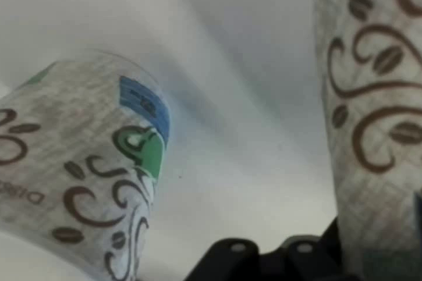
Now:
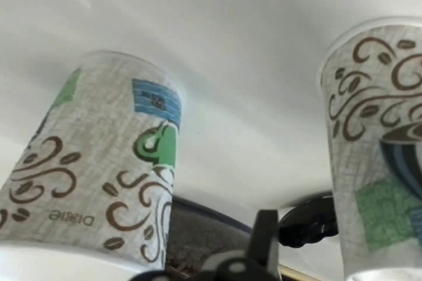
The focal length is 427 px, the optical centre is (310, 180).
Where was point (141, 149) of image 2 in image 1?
[122, 141]
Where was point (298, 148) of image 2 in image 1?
[298, 201]
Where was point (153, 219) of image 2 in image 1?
[126, 226]
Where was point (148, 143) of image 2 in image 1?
[132, 140]
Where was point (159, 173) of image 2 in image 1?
[140, 177]
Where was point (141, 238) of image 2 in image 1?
[108, 243]
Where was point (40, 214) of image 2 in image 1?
out of view
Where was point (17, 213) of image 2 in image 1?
out of view
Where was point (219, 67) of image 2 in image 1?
[225, 78]
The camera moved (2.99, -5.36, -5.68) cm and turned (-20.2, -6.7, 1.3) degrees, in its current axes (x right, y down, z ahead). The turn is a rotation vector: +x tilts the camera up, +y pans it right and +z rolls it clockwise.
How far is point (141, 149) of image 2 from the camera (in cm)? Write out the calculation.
Same point in image 1: (122, 141)
Lens distortion: small
With the camera's turn undone = (122, 141) rotated by (20.2, 6.7, -1.3) degrees = (162, -13)
Disparity in y = -13 - 149 = -162 px
Pixels from centre = -13 - 180 = -193 px
Depth = (focal length × move down - pixels from centre × move ahead) / disparity = (427 × (-5.36) - (-193) × (-5.68)) / (-162) = (-2288.72 - 1096.24) / (-162) = -3384.96 / (-162) = 20.9 cm
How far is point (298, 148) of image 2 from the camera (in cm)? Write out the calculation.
Same point in image 1: (298, 201)
Lens distortion: small
With the camera's turn undone = (298, 201) rotated by (20.2, 6.7, -1.3) degrees = (348, 46)
Disparity in y = 46 - 148 = -102 px
Pixels from centre = 46 - 180 = -134 px
Depth = (focal length × move down - pixels from centre × move ahead) / disparity = (427 × (-5.36) - (-134) × (-5.68)) / (-102) = (-2288.72 - 761.12) / (-102) = -3049.84 / (-102) = 29.9 cm
